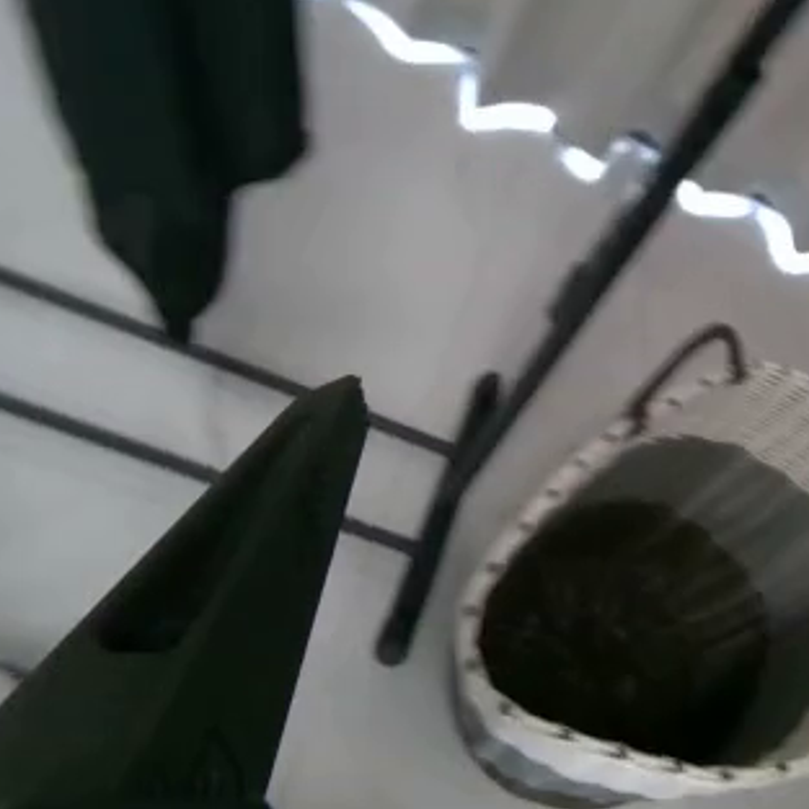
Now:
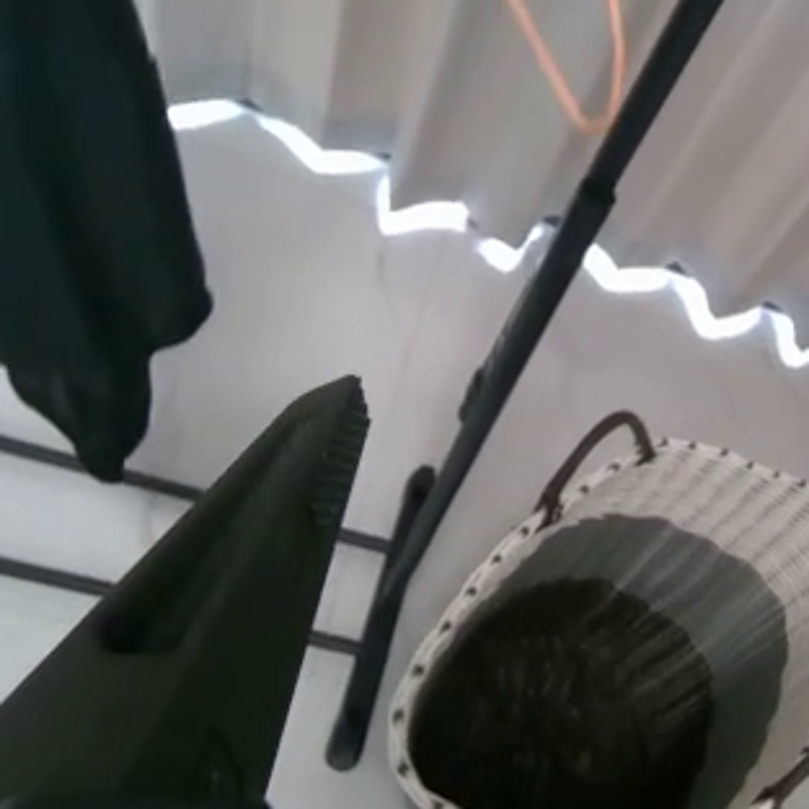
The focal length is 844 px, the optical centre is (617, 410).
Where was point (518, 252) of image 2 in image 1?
[602, 162]
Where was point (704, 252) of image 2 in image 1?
[794, 184]
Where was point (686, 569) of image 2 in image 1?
[755, 503]
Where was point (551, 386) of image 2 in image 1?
[624, 306]
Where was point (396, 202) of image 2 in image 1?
[481, 100]
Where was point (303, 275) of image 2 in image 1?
[382, 166]
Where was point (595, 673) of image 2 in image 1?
[646, 598]
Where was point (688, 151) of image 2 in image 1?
[794, 69]
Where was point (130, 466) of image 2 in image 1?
[200, 338]
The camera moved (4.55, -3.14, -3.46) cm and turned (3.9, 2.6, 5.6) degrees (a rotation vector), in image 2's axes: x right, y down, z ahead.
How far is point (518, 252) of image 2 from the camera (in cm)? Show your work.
Same point in image 1: (602, 162)
Lens distortion: small
With the camera's turn undone = (602, 162) rotated by (-3.9, -2.6, -5.6) degrees = (543, 227)
Disparity in x = 543 - 518 = 25 px
Pixels from centre = 543 - 617 = -74 px
Depth = (focal length · move right - pixels from centre · move ahead) / disparity = (844 · 4.55 - (-74) · (-3.46)) / 25 = (3840.2 - 256.04) / 25 = 3584.16 / 25 = 143.4 cm
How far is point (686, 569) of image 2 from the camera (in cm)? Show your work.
Same point in image 1: (755, 503)
Lens distortion: small
With the camera's turn undone = (755, 503) rotated by (-3.9, -2.6, -5.6) degrees = (728, 549)
Disparity in x = 728 - 686 = 42 px
Pixels from centre = 728 - 617 = 111 px
Depth = (focal length · move right - pixels from centre · move ahead) / disparity = (844 · 4.55 - 111 · (-3.46)) / 42 = (3840.2 - (-384.06)) / 42 = 4224.26 / 42 = 100.6 cm
